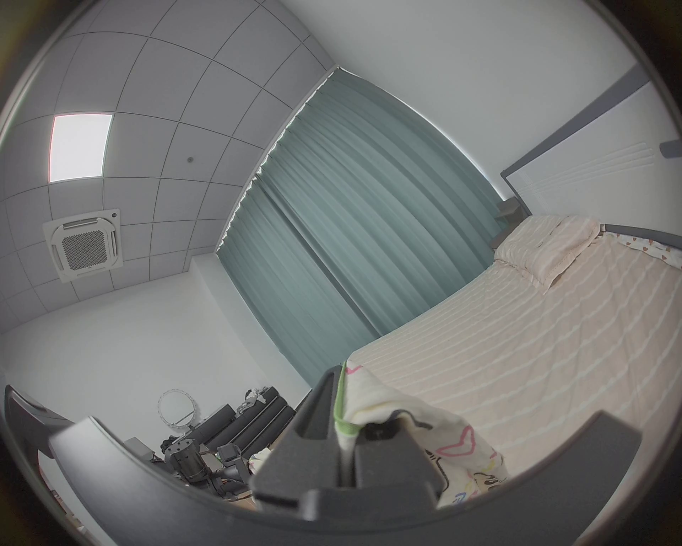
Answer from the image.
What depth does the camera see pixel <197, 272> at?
It's 251.6 centimeters away.
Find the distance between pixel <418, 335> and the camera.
Its depth is about 113.0 centimeters.
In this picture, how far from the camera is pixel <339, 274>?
It's 196.6 centimeters away.
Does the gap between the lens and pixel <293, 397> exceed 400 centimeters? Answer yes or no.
No.
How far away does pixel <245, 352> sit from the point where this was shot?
Approximately 235.5 centimeters.
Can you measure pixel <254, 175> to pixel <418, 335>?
Around 262.8 centimeters.
